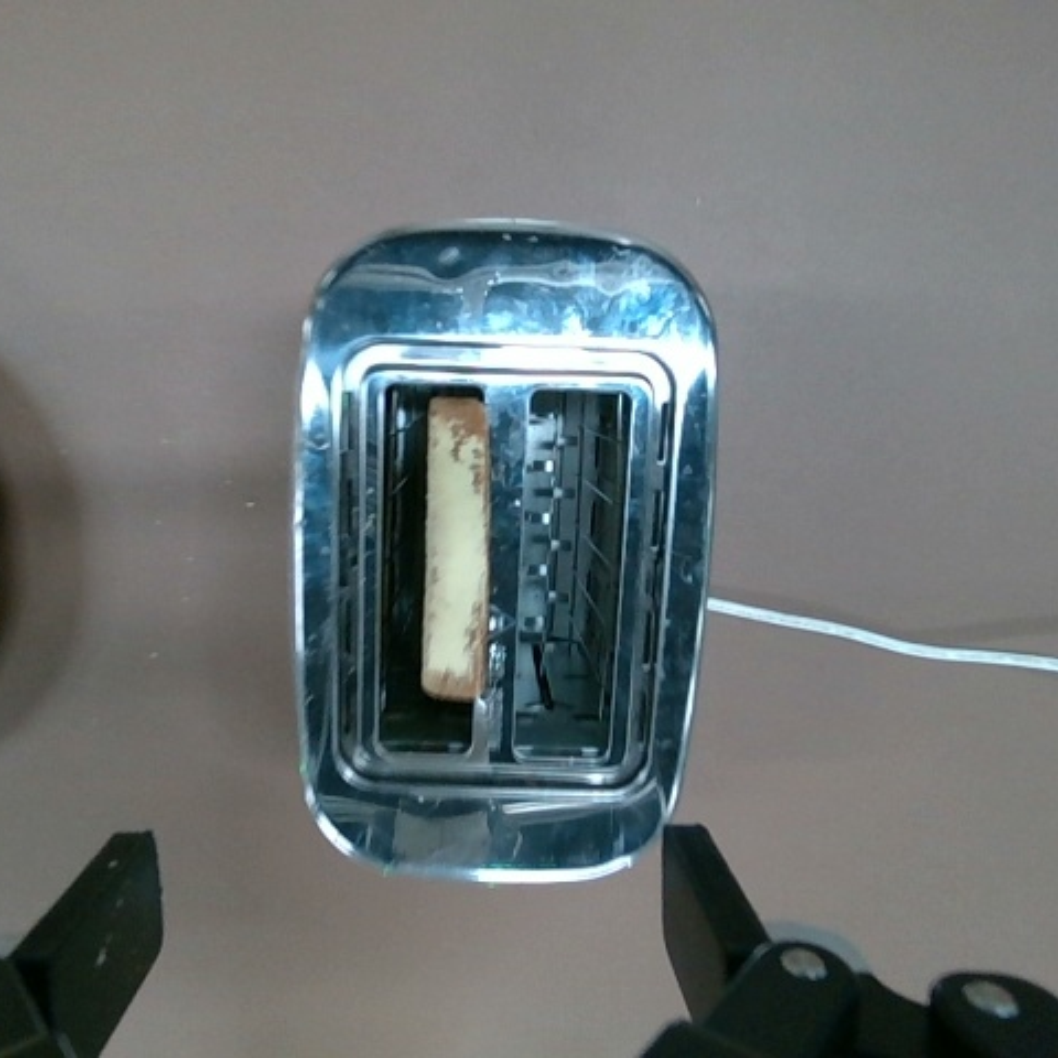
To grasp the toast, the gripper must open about 2.0 centimetres.
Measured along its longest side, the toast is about 10.3 centimetres.
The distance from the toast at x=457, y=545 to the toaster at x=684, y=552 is 9.2 centimetres.
